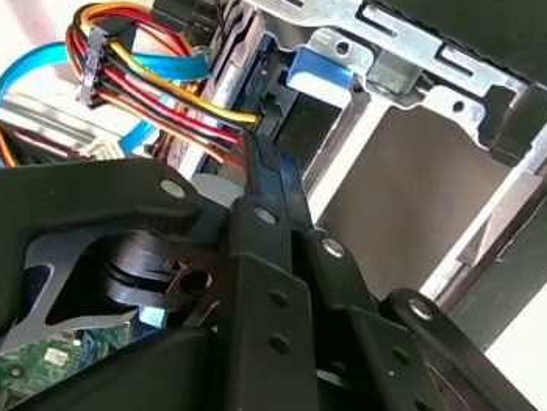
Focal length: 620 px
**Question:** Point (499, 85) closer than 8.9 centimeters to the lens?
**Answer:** No

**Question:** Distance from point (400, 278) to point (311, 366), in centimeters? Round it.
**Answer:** Best guess: 17 centimeters.

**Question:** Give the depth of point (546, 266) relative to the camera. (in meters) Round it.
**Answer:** 0.18 meters.

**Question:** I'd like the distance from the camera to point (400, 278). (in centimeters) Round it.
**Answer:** Depth: 24 centimeters.

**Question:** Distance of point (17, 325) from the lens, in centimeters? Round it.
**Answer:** I'd say 9 centimeters.

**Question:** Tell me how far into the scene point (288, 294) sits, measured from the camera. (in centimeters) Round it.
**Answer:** Roughly 10 centimeters from the viewpoint.

